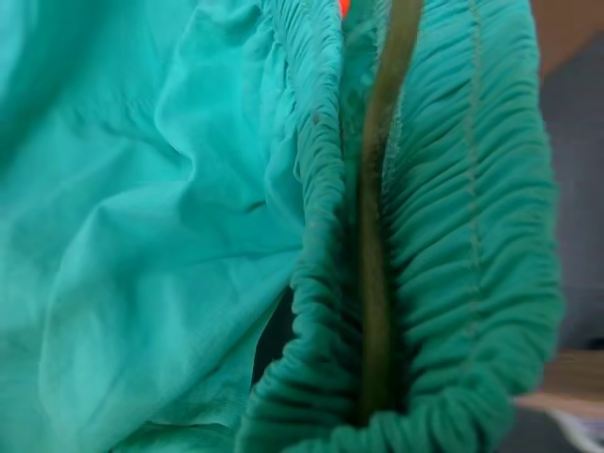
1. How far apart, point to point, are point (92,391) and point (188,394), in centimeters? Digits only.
2.6
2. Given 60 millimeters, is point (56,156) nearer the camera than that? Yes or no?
no
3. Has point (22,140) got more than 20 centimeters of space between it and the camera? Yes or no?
no
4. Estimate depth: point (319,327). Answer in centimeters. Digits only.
6.7
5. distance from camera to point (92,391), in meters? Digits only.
0.099
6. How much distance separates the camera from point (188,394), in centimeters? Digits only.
10.0
